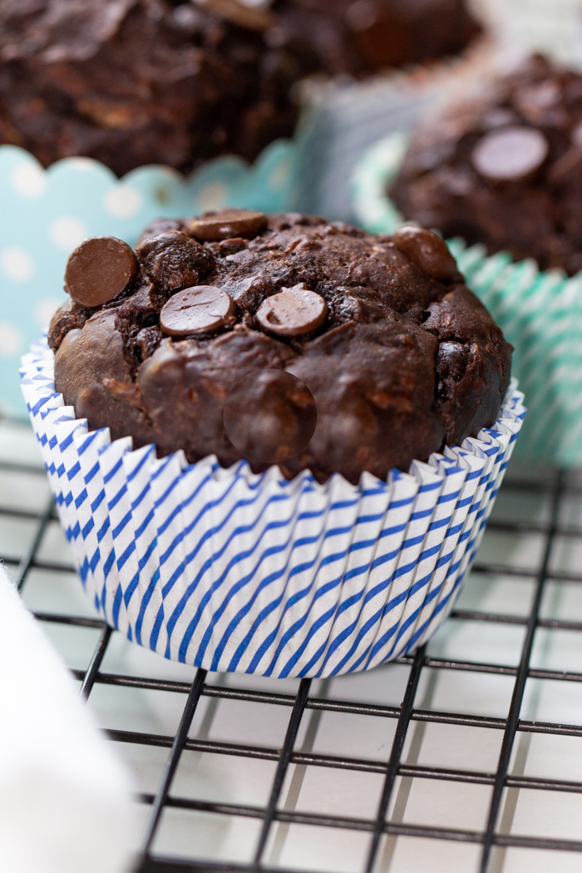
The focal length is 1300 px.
- the chocolate muffin at [279, 342] to the pleated paper liner at [265, 543] straight line: 28 mm
- the chocolate muffin at [279, 342] overall length: 65 mm
